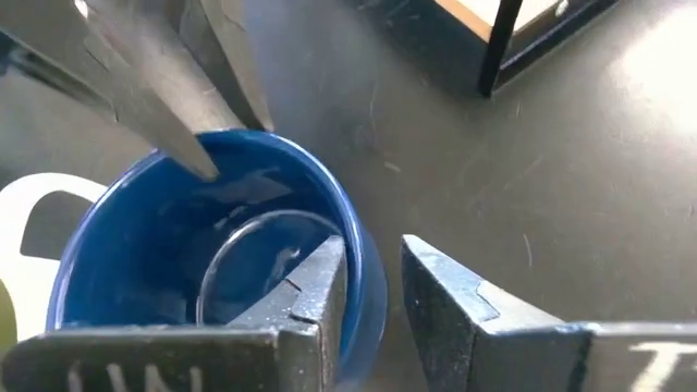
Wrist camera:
<question>The spot at pixel x=508, y=375 is how far from the camera?</question>
<answer>about 5.3cm</answer>
<question>How far from the camera would you say the bright blue coffee mug near x=207, y=240 is?</question>
<answer>about 15.9cm</answer>
<question>For the spot at pixel x=530, y=193 and the spot at pixel x=36, y=66, which is farther from the camera?</question>
<answer>the spot at pixel x=530, y=193</answer>
<question>How far does the spot at pixel x=105, y=146 sit from the bright blue coffee mug near x=207, y=240?</question>
<answer>about 15.1cm</answer>
<question>Which of the spot at pixel x=693, y=350 and the spot at pixel x=105, y=146 is at the greater distance from the camera?</question>
<answer>the spot at pixel x=105, y=146</answer>
<question>Tell me how far into the scene the spot at pixel x=208, y=146 sits, measured from the camera.</question>
<answer>about 13.0cm</answer>
